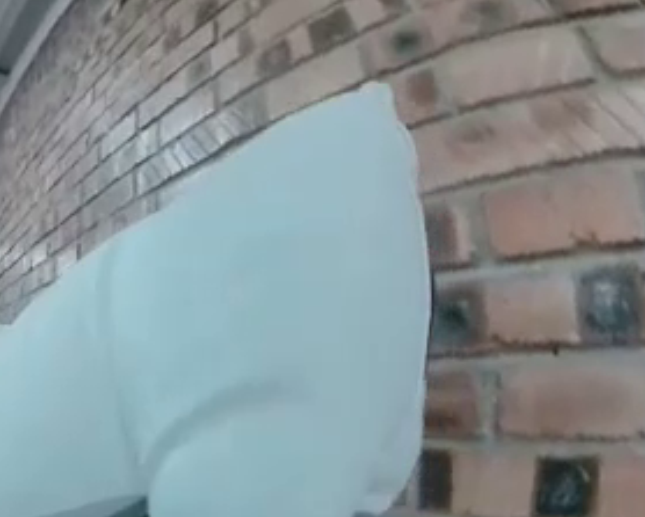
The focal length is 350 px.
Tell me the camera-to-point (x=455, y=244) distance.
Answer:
268 mm
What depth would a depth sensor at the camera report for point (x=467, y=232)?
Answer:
265 mm
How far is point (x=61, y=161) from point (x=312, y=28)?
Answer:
650 mm
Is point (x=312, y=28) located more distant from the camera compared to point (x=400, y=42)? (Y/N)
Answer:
Y
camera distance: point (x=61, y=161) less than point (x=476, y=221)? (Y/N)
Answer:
N
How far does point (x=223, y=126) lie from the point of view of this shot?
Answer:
411 mm
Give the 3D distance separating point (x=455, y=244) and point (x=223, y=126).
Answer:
296 mm
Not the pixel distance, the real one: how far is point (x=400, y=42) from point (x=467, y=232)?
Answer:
189 mm
